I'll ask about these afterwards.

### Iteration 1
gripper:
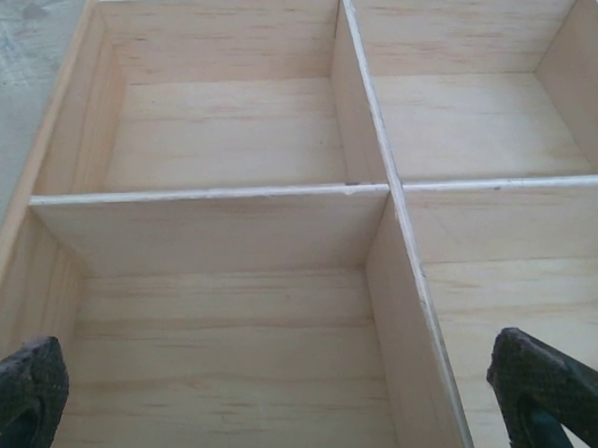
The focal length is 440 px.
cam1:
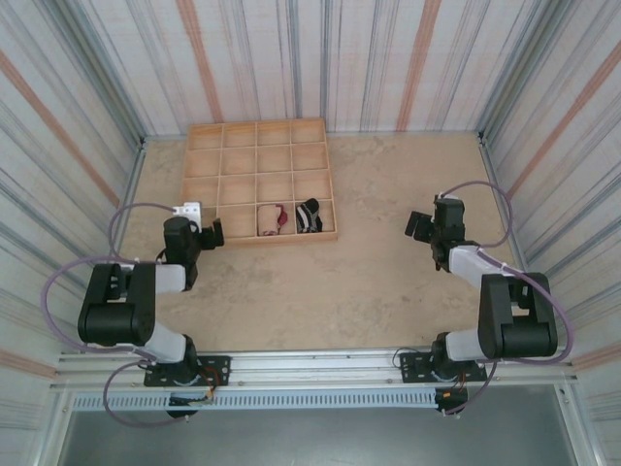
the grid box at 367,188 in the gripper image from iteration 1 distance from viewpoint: 5.2 inches

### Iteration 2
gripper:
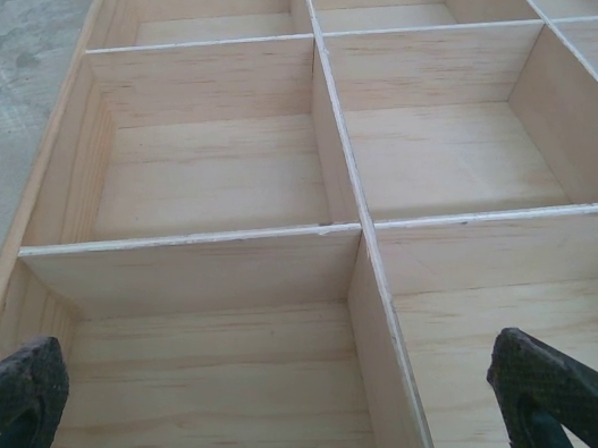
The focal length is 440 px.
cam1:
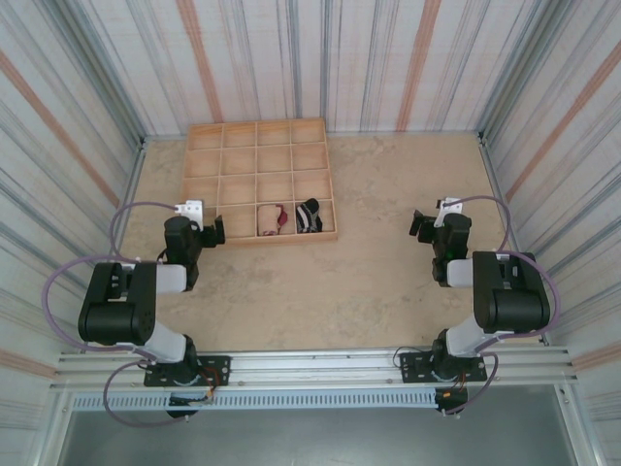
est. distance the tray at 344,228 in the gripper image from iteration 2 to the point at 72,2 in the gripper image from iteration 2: 11.9 inches
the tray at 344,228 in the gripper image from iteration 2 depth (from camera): 5.4 inches
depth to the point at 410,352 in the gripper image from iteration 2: 6.4 inches
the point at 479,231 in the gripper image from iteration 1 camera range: 6.1 inches
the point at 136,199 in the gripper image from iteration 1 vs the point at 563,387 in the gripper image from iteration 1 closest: the point at 563,387 in the gripper image from iteration 1
